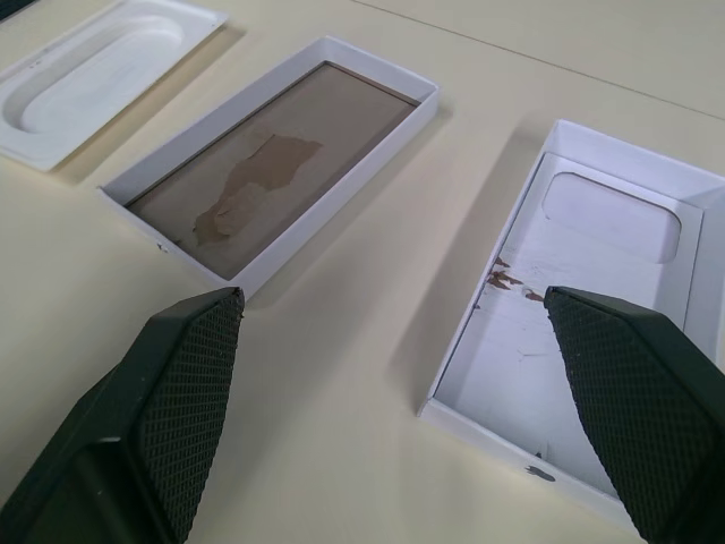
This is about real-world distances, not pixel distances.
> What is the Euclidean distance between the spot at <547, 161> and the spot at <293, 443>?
8 inches
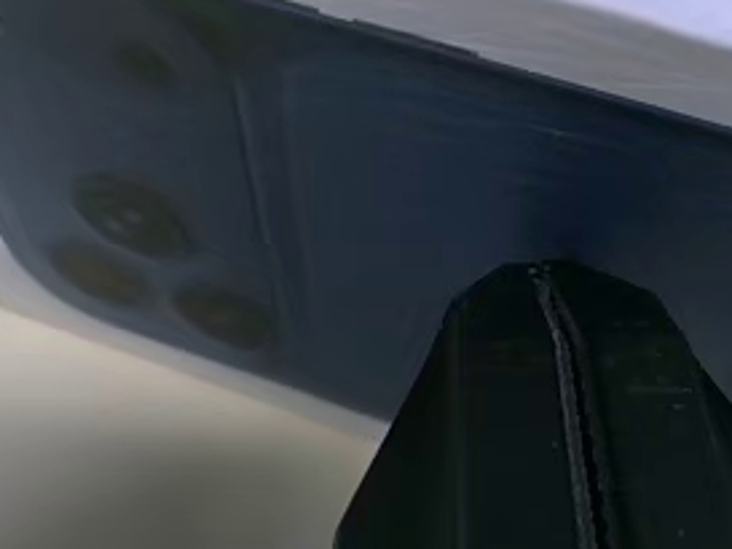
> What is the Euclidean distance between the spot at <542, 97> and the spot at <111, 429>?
3 inches
